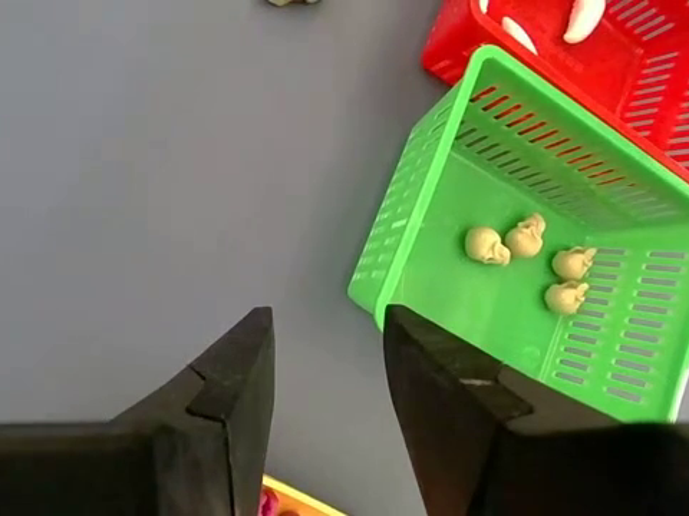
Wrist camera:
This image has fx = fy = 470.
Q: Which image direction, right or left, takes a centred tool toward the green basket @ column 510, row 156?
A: right
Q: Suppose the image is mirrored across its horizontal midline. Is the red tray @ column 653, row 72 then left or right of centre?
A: right
